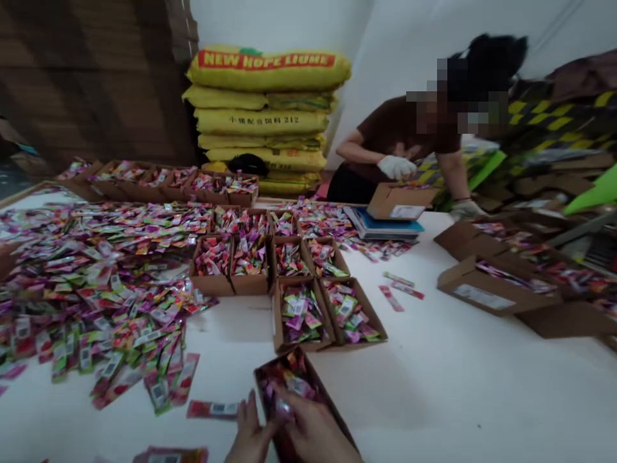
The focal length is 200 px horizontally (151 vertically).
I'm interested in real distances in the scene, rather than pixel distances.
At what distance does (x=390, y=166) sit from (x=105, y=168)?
4.154 feet

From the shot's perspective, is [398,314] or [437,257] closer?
[398,314]

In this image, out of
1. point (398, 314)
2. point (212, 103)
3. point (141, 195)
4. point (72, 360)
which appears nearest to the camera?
point (72, 360)

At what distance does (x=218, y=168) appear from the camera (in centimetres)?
125.8

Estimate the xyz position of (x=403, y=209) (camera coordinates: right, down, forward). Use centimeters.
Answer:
(39.8, -12.8, 97.9)

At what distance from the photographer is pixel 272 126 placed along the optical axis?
52.32 inches

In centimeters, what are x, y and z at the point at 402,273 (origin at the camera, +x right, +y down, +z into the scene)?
(36.3, 22.8, 90.7)

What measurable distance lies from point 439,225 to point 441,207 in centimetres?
187.5

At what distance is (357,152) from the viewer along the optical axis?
0.906 metres

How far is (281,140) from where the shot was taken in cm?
147.3

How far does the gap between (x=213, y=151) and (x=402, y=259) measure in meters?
1.522

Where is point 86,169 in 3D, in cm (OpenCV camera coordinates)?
(-102.6, -38.2, 74.5)

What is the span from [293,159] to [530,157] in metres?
2.368

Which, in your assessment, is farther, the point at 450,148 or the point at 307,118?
the point at 307,118

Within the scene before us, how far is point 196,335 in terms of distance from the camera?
53.4 centimetres

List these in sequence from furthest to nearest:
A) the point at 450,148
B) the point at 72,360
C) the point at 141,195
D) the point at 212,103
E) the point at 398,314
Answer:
the point at 212,103
the point at 450,148
the point at 141,195
the point at 398,314
the point at 72,360

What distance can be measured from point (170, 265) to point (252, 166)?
0.946m

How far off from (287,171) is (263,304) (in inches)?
56.24

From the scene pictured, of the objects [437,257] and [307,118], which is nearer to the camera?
[437,257]

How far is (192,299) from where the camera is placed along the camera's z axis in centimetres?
60.2

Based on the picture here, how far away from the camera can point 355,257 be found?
3.074 ft

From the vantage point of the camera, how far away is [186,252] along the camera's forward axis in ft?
2.432

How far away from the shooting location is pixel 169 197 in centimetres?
83.4
